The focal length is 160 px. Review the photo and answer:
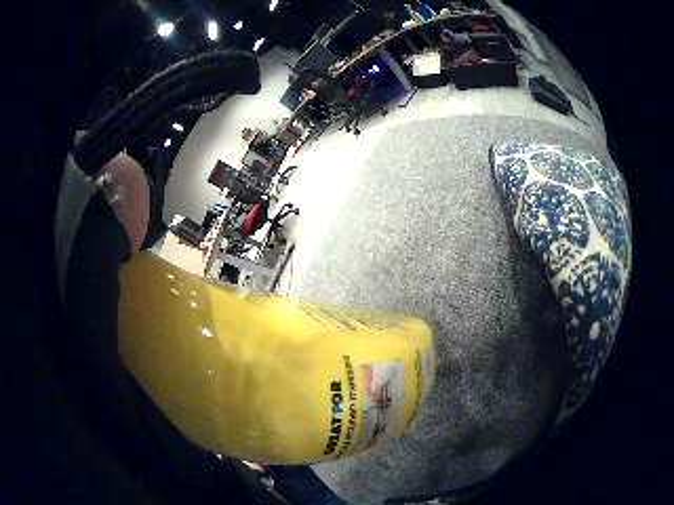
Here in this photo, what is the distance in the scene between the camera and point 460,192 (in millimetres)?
103

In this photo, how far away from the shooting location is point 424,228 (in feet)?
0.380

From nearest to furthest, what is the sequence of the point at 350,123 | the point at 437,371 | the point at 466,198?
the point at 437,371 < the point at 466,198 < the point at 350,123

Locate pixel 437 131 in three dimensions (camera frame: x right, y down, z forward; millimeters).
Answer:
(108, -127, 138)

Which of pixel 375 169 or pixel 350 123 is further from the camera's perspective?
pixel 350 123

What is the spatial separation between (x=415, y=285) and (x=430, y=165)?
11.4 cm

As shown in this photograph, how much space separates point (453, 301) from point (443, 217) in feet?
0.203

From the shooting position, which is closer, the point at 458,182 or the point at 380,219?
the point at 458,182

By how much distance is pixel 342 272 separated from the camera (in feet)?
0.517

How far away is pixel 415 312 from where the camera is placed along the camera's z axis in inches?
3.76

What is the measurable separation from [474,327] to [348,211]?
0.167m

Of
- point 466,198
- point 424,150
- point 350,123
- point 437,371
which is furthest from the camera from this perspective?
point 350,123

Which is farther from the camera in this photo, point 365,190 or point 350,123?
point 350,123

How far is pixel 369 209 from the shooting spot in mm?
167

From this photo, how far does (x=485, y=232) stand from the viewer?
0.266 feet

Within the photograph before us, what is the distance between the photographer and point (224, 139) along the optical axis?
3.198 meters

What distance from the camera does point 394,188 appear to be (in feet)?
0.501

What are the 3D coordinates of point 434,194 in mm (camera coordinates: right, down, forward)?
(78, -41, 119)

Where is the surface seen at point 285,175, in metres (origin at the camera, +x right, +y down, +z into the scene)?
(-1.003, -1.202, 2.600)

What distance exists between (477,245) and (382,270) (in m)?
0.074

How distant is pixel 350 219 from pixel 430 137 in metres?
0.134

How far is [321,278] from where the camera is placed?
17.5 cm

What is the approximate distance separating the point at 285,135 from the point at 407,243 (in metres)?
4.262
